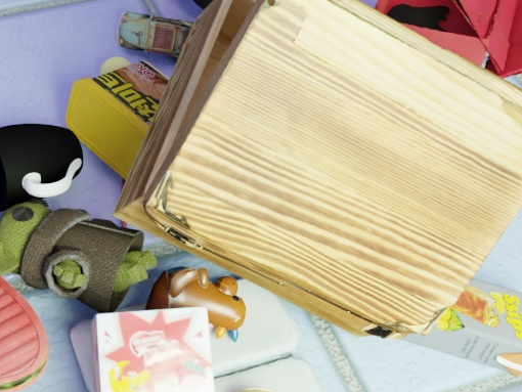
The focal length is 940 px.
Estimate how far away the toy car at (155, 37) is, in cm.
113.8
